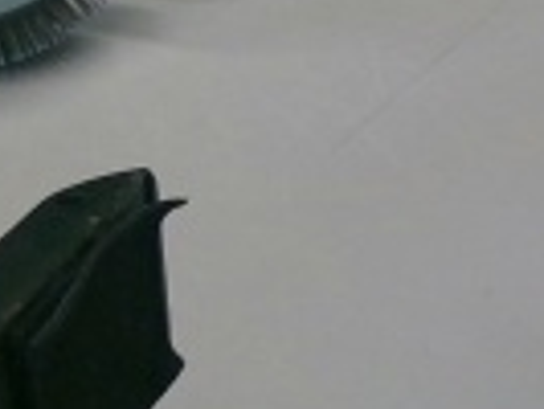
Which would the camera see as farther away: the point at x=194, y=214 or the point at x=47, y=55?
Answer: the point at x=47, y=55
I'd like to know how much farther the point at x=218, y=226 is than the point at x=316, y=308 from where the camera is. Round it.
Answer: about 0.04 metres
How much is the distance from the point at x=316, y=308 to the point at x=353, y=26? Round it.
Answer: about 0.17 metres
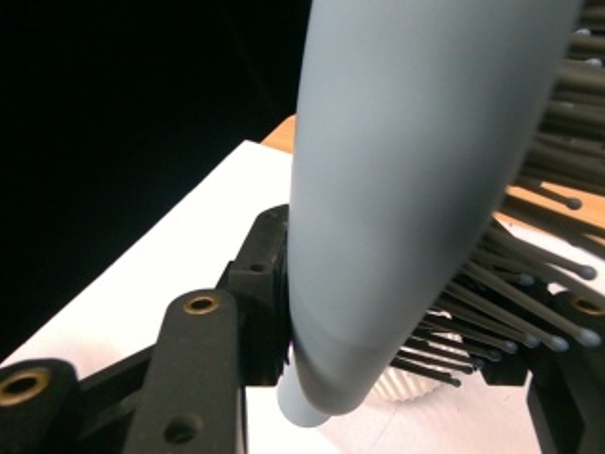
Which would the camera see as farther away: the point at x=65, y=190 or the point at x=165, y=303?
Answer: the point at x=65, y=190
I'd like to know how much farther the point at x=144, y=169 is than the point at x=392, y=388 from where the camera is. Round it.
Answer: about 0.88 metres
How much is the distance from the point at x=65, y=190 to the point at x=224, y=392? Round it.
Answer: about 1.13 metres
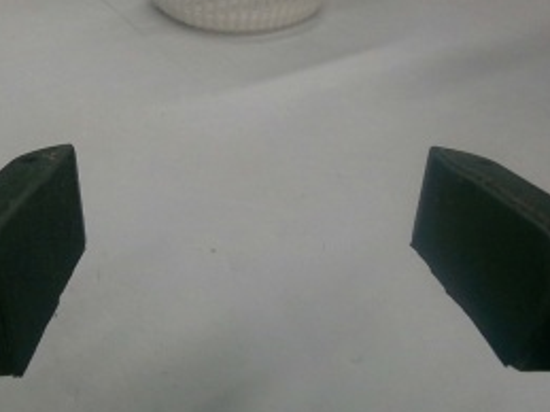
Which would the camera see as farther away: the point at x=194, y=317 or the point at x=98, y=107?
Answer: the point at x=98, y=107
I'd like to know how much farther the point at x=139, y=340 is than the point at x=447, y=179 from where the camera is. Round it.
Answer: about 0.05 metres
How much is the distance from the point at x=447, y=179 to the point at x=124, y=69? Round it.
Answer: about 0.21 metres
